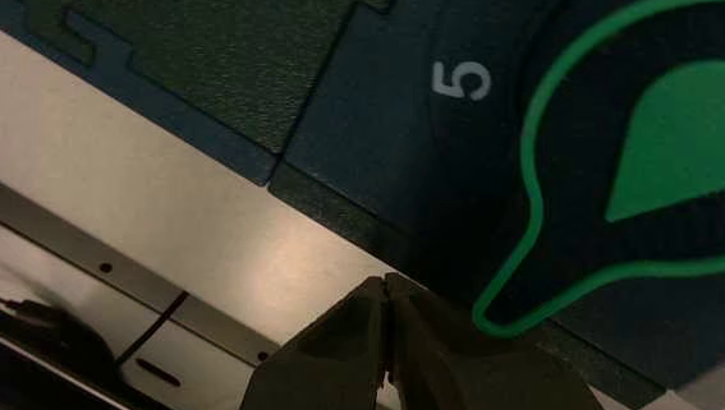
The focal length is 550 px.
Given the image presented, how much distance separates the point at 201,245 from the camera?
26.3 cm

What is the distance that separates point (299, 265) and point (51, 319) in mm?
329

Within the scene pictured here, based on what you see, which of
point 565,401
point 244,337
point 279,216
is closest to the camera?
point 565,401

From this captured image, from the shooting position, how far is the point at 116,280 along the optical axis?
442mm

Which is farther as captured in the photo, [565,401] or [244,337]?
[244,337]

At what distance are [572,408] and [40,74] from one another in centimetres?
24.8

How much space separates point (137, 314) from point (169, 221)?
229mm

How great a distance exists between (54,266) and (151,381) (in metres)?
0.14

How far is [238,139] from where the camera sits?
11.6 centimetres

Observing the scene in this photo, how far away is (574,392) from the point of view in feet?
0.25

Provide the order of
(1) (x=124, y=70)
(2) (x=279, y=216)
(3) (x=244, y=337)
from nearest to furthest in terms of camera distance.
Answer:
(1) (x=124, y=70) < (2) (x=279, y=216) < (3) (x=244, y=337)

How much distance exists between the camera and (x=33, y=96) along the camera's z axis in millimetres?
242

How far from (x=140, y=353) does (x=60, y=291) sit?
8.6 cm

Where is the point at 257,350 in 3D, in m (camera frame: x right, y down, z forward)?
(-0.085, 0.119, 0.444)

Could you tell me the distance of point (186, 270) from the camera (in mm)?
276

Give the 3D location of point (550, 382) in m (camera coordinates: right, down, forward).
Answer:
(0.027, 0.026, 0.080)

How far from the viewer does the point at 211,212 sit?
0.815ft

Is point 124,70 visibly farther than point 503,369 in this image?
Yes

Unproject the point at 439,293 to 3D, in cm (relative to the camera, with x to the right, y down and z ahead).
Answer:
(1.7, 1.9, 12.0)

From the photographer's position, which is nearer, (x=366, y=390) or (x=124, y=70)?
(x=366, y=390)

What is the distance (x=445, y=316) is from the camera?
0.350ft

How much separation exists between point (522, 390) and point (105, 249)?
1.441 feet

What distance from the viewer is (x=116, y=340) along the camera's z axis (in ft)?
1.56
